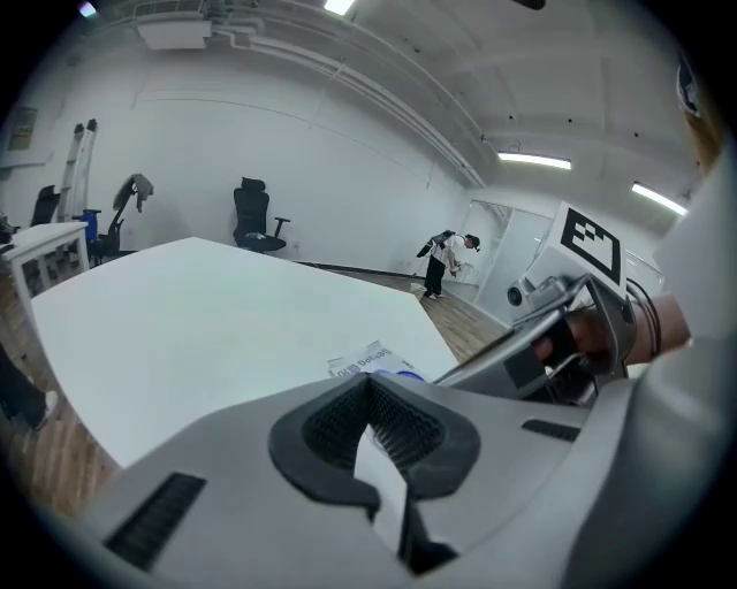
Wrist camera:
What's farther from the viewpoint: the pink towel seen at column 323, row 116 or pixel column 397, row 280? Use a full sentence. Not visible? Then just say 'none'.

none

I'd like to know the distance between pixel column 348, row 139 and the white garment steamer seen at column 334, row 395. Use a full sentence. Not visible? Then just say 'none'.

none

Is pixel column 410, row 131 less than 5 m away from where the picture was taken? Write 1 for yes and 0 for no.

1

